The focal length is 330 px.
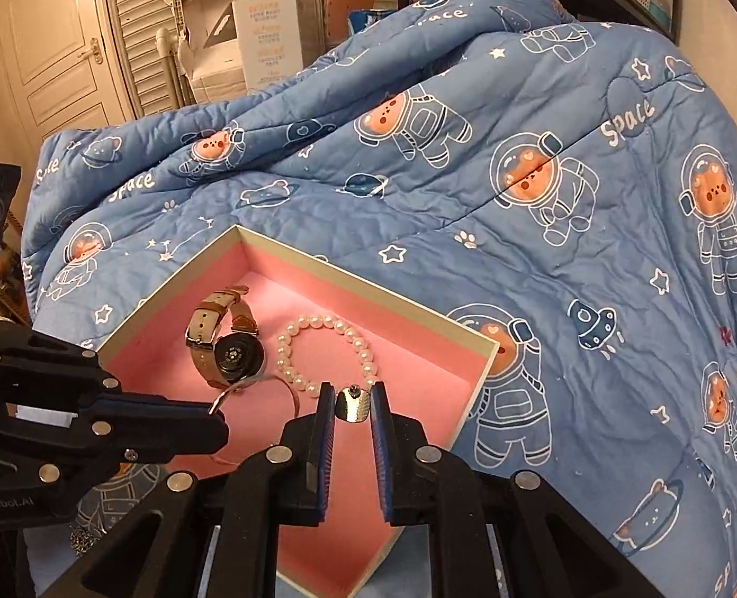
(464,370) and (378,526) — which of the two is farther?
(464,370)

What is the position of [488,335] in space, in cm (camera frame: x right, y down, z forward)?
(8.6, 2.5, 22.0)

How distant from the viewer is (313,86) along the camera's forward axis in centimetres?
28.9

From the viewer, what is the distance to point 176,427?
0.096 m

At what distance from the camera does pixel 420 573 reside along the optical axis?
0.406ft

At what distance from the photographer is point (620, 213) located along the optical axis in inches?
8.69

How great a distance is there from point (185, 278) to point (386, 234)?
173mm

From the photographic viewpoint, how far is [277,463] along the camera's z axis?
7.3cm

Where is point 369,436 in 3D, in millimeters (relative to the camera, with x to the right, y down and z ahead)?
(1, 79, 176)

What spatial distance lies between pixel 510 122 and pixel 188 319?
1.012ft

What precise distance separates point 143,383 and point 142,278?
0.353ft

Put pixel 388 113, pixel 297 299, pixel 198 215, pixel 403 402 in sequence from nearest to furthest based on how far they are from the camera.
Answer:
1. pixel 403 402
2. pixel 297 299
3. pixel 388 113
4. pixel 198 215

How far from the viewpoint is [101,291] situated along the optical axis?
0.233 m

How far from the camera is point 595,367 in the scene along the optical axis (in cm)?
19.8

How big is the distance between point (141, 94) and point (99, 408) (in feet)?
5.141

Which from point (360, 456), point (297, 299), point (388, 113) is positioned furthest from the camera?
point (388, 113)

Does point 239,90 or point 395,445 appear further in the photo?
point 239,90

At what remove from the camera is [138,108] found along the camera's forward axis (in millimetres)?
998

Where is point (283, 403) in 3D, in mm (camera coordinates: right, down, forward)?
(-52, 64, 187)

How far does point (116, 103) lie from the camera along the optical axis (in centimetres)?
125.5

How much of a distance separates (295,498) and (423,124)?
28.8 centimetres

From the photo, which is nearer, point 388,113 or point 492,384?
point 492,384

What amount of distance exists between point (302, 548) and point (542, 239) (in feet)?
0.941
